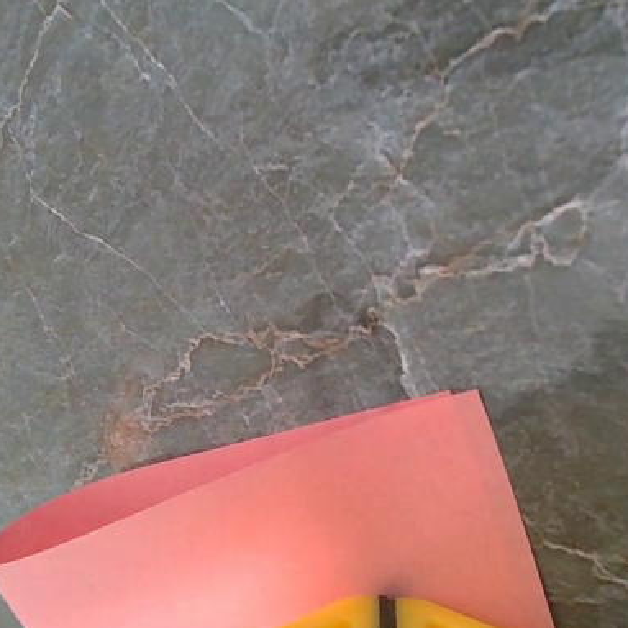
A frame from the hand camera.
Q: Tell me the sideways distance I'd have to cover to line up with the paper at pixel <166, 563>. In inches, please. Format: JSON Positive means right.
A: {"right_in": -1.5}
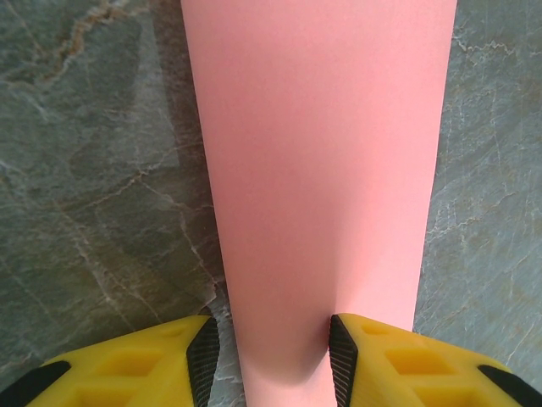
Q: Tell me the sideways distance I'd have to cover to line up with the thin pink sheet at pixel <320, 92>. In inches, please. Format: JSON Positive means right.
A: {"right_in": 0.4}
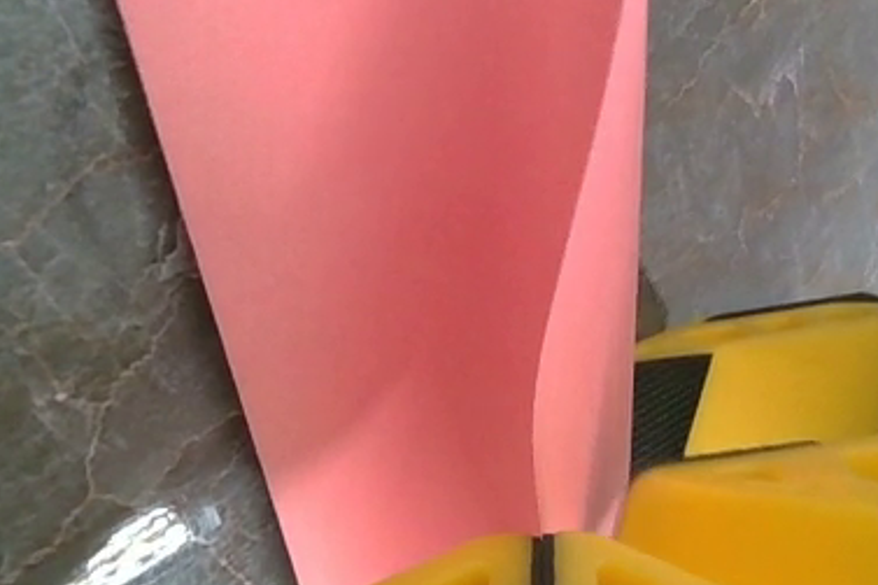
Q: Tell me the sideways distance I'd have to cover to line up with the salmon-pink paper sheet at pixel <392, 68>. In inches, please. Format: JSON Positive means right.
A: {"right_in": -0.7}
